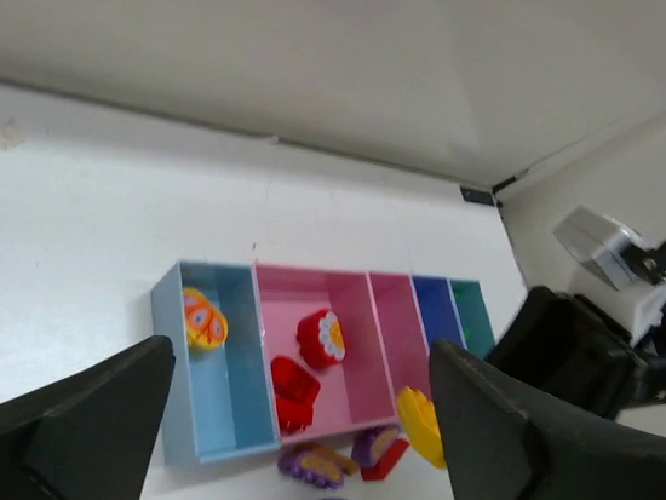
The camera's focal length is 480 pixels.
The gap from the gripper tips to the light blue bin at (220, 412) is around 0.33 meters.
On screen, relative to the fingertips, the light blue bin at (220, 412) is lower.
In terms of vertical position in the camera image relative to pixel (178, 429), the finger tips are further up.
